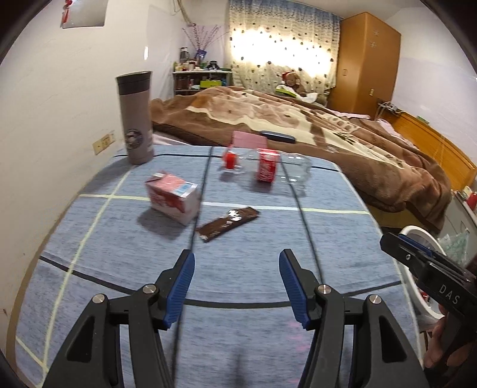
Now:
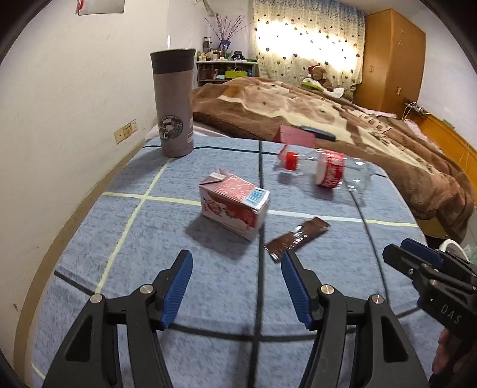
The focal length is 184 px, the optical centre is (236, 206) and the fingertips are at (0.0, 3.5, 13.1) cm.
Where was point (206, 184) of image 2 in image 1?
[149, 182]
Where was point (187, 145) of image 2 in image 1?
[147, 154]
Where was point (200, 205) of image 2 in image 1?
[150, 200]
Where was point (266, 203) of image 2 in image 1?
[195, 194]
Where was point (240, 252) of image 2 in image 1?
[176, 234]
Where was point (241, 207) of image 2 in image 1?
[174, 197]
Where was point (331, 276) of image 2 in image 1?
[256, 255]
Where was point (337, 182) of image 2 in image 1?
[272, 176]
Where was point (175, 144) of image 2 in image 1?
[137, 153]
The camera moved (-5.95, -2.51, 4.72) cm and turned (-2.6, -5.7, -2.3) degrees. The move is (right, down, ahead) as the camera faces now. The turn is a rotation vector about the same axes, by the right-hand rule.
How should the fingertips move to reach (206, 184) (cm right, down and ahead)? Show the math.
Match in image 1: (149, 182)
Lens distortion: too large to triangulate
Depth ≈ 18.6 cm
Right of the camera = (x − centre x) × depth ÷ focal length = (206 − 236) × 18.6 ÷ 184 = -3.0 cm
Down from the camera = (y − centre y) × depth ÷ focal length = (184 − 206) × 18.6 ÷ 184 = -2.2 cm
From the fingertips = (right, down, depth) − fingertips = (-3.0, -2.2, 18.6) − (0.0, 3.5, 13.1) = (-3.0, -5.7, 5.5) cm
Is that point where the fingertips would close? no
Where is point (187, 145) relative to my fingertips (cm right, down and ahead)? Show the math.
Match in image 1: (147, 154)
Lens distortion: too large to triangulate
Depth ≈ 31.6 cm
Right of the camera ≈ -8.9 cm
Down from the camera ≈ -11.1 cm
From the fingertips = (right, down, depth) − fingertips = (-8.9, -11.1, 31.6) − (0.0, 3.5, 13.1) = (-8.9, -14.6, 18.5) cm
Is that point where the fingertips would close? no
